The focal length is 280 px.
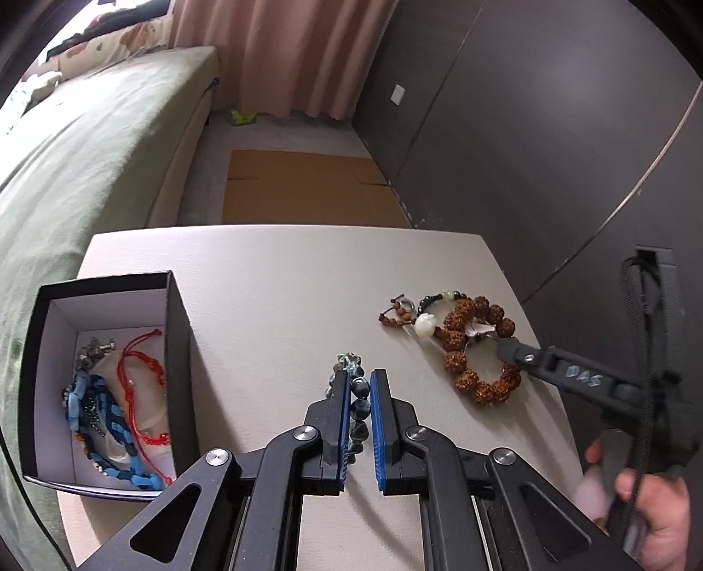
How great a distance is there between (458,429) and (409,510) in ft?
0.234

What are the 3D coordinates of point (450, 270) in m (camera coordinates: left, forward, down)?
(-0.100, 0.275, -0.016)

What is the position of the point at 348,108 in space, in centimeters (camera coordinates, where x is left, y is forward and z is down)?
(2.0, 138.0, -100.1)

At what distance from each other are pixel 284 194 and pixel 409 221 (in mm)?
479

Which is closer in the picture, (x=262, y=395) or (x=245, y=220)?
(x=262, y=395)

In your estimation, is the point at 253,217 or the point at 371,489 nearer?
the point at 371,489

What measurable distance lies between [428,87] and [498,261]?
2.359ft

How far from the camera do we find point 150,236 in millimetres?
200

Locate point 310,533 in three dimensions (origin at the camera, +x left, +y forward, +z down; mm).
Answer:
(25, 115, 141)

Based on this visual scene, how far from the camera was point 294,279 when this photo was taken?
21.8 centimetres

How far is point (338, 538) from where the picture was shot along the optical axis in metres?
0.116

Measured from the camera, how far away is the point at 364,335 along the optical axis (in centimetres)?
20.6

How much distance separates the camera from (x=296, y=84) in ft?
3.721

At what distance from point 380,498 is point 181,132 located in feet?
2.806

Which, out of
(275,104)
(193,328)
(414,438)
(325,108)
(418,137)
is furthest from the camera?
(325,108)

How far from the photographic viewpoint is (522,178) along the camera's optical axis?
0.574 metres

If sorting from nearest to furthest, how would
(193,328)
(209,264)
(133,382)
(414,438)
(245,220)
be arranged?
(414,438)
(133,382)
(193,328)
(209,264)
(245,220)

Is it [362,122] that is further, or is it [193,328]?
[362,122]

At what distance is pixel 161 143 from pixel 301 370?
552mm

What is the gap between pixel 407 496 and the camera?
0.142 metres

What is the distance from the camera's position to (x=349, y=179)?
1122 millimetres

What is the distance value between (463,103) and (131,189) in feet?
2.938

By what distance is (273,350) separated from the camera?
0.591ft
